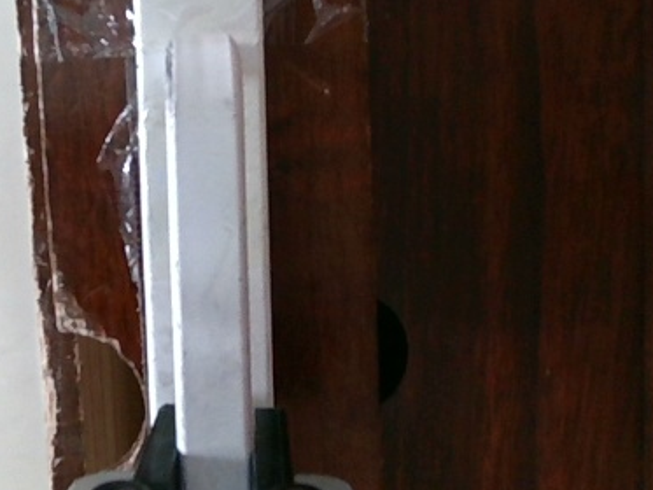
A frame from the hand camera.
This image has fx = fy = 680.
Report the point-to-point distance between the white bar handle @ (202, 200) and pixel (428, 112). Reply in plain English. The vector from the white bar handle @ (202, 200) to pixel (428, 112) has a length of 0.107m.
Report the point-to-point distance between pixel (154, 469) and pixel (244, 167). Reply in plain English. The vector from pixel (154, 469) to pixel (244, 167) has a length of 0.060m.
Report the point-to-point distance between pixel (41, 408) and pixel (322, 154). Reply in plain English. The vector from pixel (41, 408) to pixel (322, 154) has a length of 0.135m.
Report the point-to-point distance between pixel (629, 37) and pixel (536, 9). Reply in plain English. The vector from pixel (629, 37) to pixel (536, 9) has a length of 0.032m.
How far back is pixel (41, 408) relative to pixel (244, 167), as seen by the camera? Reply in plain English. Along the optical axis, pixel (41, 408) is offset behind pixel (244, 167) by 0.091m.
Quick one: depth of pixel (536, 9)? Reply in plain English. The camera depth at pixel (536, 9) is 0.215m.
Compared with pixel (154, 469), is pixel (428, 112) farther from the camera? yes
